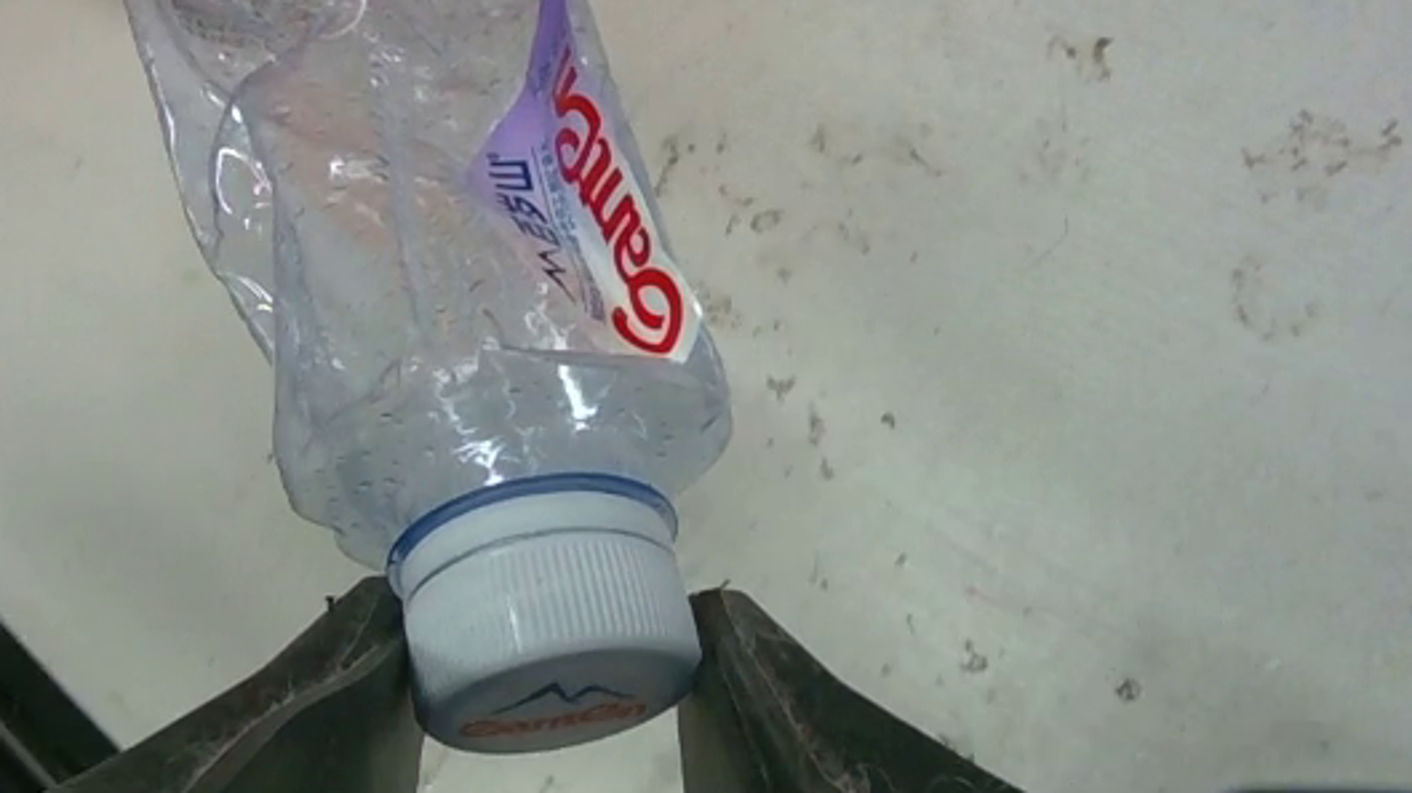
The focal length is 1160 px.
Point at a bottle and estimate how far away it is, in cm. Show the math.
Position in the image: (412, 182)
Edge pixels: (243, 315), (645, 170)
Size in pixels = sqrt((645 - 243)^2 + (315 - 170)^2) = 427 px
True size: about 5.5 cm
Depth = focal length * true size / size in pixels = 1160 * 5.5 / 427 = 14.9 cm
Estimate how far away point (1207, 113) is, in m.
0.327
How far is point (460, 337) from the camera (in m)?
0.130
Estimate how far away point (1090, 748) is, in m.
0.289
